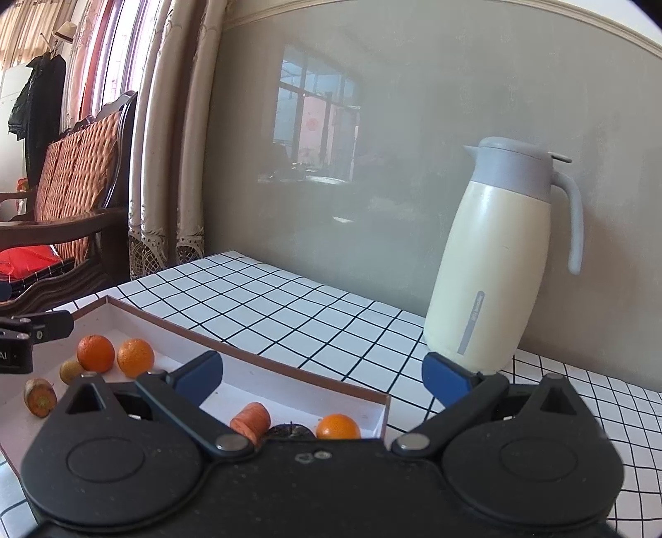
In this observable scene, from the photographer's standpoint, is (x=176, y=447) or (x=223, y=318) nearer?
(x=176, y=447)

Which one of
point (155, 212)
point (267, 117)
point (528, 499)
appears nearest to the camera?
point (528, 499)

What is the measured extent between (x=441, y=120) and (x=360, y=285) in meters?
0.305

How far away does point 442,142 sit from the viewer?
401mm

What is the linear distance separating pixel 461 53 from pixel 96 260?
937mm

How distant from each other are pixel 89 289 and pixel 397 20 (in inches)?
35.83

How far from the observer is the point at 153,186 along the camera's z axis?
1.840 feet

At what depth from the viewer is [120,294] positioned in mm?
400

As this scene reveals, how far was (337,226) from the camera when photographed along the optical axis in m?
0.527

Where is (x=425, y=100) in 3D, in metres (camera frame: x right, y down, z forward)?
(0.155, -0.275, 0.394)

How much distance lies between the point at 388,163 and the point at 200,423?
467 millimetres

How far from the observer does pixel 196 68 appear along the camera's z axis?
0.491 meters

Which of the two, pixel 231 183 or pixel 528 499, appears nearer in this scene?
pixel 528 499

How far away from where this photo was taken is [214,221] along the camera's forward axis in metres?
0.681

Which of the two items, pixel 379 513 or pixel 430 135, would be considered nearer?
pixel 379 513

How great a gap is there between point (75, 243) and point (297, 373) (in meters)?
0.882

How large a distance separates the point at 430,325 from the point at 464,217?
142 millimetres

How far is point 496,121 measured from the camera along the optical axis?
13.74 inches

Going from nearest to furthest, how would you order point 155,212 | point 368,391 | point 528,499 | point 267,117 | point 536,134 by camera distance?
point 528,499 < point 368,391 < point 536,134 < point 267,117 < point 155,212

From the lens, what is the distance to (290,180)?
55.3 cm

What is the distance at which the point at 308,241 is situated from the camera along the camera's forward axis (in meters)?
0.564

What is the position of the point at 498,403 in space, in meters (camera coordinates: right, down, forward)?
(0.051, 0.036, 0.075)

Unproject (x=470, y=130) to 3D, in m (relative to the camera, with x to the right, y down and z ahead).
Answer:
(0.214, -0.219, 0.374)
